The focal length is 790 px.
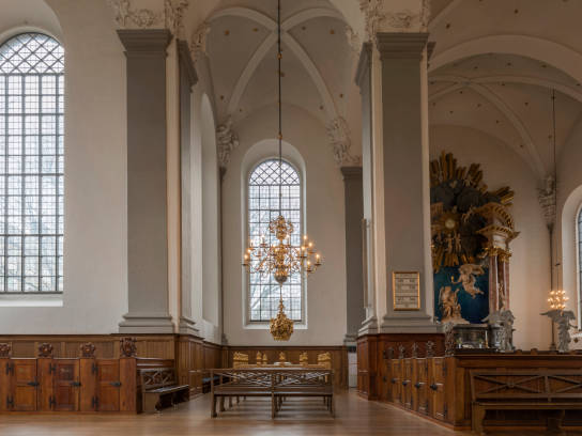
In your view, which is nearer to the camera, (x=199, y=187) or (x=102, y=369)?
(x=102, y=369)

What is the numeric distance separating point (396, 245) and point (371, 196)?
102cm

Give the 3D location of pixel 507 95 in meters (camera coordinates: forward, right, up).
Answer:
(22.52, 6.17, 3.49)

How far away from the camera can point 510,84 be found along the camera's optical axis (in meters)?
22.0

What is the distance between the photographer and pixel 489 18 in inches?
679

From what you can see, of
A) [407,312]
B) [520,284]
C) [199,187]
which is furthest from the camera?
[520,284]

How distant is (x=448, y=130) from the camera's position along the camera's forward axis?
2473 cm

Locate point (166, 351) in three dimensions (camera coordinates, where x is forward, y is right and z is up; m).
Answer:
(11.91, -1.88, -2.01)

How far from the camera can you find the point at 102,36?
544 inches

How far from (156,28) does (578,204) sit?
15430 millimetres

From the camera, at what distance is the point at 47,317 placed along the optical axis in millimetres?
13357

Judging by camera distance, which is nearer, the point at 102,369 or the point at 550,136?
the point at 102,369

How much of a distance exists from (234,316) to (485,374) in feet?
42.5

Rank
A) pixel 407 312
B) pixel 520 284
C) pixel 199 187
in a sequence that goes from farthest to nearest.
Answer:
1. pixel 520 284
2. pixel 199 187
3. pixel 407 312

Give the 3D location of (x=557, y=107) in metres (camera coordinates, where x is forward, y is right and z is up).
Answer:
(22.39, 7.56, 3.14)

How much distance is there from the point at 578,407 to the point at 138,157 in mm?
7632

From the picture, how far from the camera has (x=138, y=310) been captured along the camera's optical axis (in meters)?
12.1

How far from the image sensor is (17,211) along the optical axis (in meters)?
14.4

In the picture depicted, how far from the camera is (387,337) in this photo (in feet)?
40.2

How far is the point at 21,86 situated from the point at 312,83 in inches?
310

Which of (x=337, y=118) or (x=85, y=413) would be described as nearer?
(x=85, y=413)

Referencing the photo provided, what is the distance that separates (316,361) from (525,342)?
289 inches

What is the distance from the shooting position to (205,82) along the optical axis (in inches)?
717
